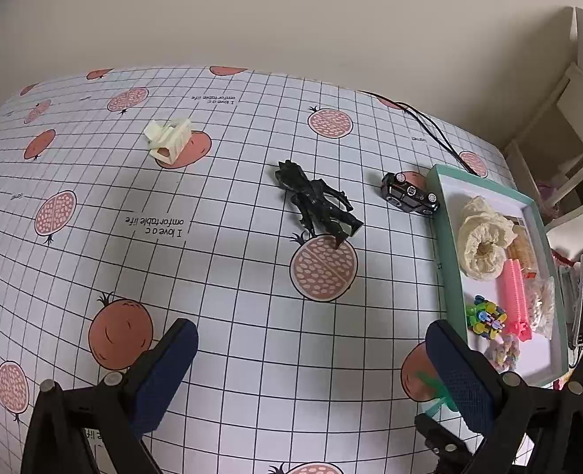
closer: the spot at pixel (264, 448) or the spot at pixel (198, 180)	the spot at pixel (264, 448)
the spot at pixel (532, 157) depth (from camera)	0.463 meters
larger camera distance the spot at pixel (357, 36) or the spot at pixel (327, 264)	the spot at pixel (357, 36)
